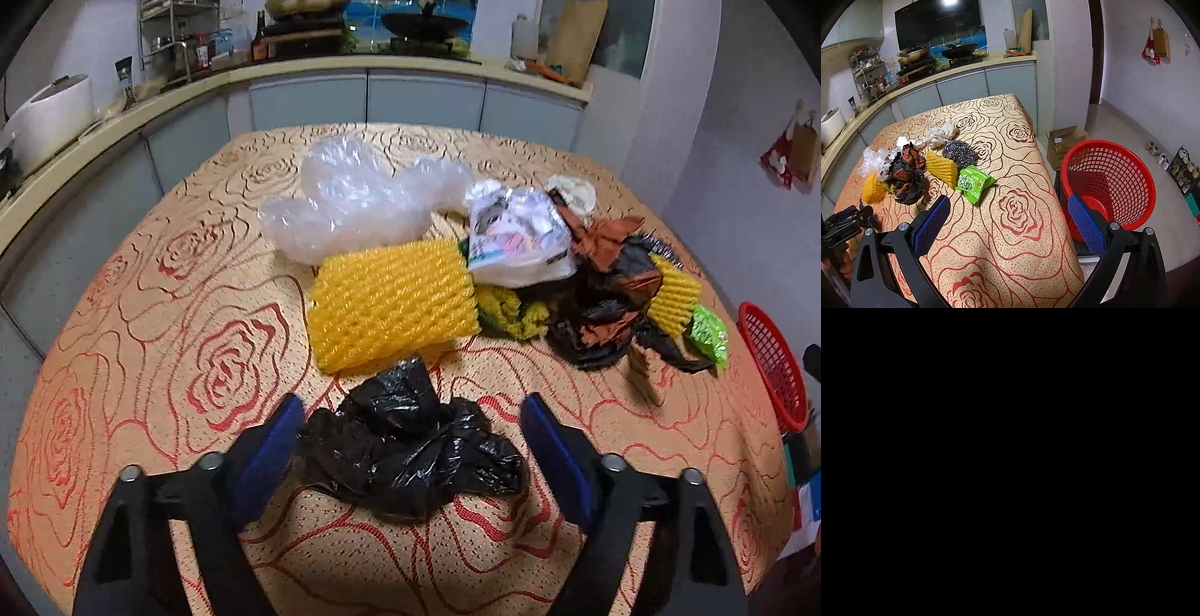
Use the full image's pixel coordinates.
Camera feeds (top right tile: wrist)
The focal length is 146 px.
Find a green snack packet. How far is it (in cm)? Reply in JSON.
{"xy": [974, 184], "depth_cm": 20.4}
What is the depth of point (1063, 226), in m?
0.162
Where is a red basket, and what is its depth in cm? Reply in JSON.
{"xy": [1107, 180], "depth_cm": 31.3}
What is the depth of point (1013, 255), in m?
0.143
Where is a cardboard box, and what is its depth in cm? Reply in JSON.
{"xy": [1065, 142], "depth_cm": 95.8}
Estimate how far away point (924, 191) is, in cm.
22.5
